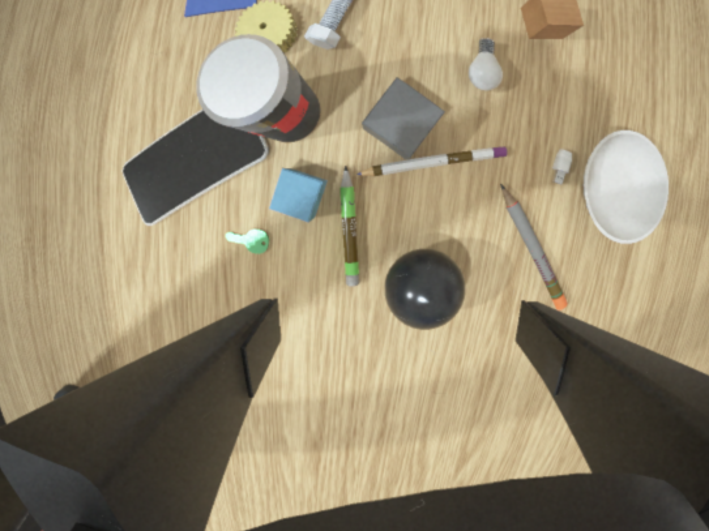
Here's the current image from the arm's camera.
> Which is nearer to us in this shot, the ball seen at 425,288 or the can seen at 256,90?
the can
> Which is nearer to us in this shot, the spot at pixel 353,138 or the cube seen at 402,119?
the cube seen at 402,119
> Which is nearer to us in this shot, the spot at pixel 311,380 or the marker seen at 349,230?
the marker seen at 349,230
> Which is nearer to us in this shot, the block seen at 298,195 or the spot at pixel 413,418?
the block seen at 298,195
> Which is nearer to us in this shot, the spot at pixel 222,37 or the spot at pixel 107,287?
the spot at pixel 222,37
